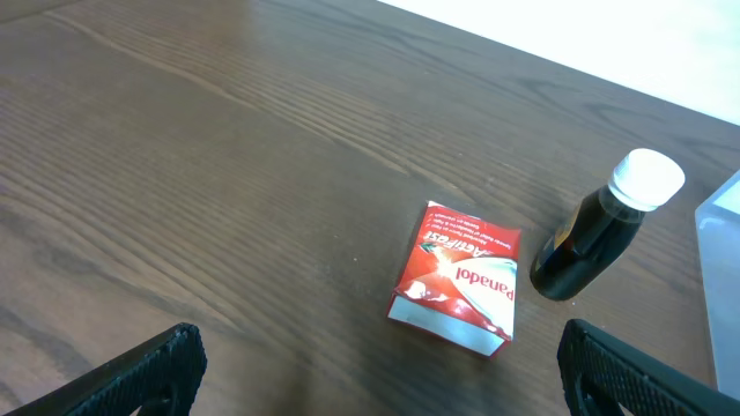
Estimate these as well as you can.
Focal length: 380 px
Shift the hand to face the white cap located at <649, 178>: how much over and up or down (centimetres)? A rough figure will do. right 15 centimeters, up 0 centimeters
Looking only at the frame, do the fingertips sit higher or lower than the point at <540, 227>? lower
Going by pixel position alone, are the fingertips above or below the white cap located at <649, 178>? below
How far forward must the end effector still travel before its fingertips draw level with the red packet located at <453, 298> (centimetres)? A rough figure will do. ~10 centimeters
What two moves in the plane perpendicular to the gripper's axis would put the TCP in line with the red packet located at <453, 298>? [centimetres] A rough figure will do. right 5 centimeters, down 7 centimeters
